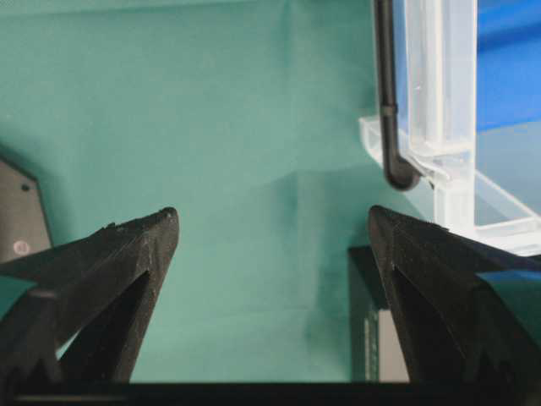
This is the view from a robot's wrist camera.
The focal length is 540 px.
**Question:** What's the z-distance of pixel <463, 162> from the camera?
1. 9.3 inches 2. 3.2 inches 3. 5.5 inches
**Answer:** 1.

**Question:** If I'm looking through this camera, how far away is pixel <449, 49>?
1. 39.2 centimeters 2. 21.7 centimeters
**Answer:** 2.

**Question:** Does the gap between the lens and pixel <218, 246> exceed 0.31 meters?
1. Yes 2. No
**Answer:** 1.

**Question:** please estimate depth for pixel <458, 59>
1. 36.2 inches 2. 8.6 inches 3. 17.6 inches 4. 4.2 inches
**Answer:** 2.

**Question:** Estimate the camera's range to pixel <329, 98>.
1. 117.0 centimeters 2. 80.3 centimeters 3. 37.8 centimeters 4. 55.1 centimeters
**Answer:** 3.

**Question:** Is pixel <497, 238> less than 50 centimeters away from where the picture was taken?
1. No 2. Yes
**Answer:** 2.

